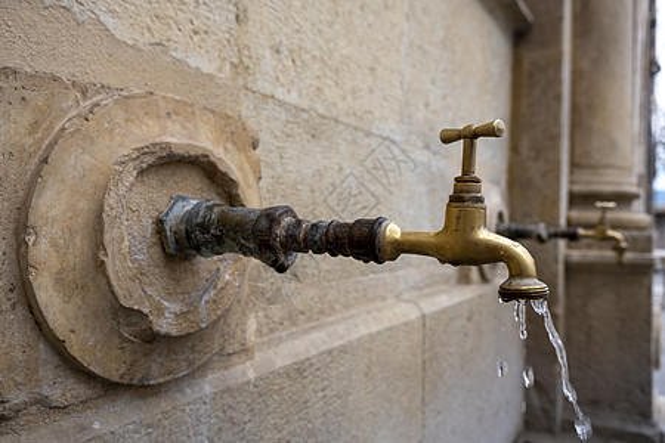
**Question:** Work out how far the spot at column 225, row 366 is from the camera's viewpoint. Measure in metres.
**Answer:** 0.683 metres from the camera.

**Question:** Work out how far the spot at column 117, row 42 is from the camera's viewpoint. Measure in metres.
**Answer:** 0.581 metres from the camera.

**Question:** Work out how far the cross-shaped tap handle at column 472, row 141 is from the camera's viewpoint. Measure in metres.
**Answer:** 0.602 metres from the camera.

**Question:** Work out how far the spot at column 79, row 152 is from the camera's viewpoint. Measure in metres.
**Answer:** 0.535 metres from the camera.

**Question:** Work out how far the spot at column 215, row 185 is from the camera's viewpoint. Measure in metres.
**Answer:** 0.646 metres from the camera.

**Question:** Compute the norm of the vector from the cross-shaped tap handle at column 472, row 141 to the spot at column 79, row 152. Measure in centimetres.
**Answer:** Around 29.2 centimetres.

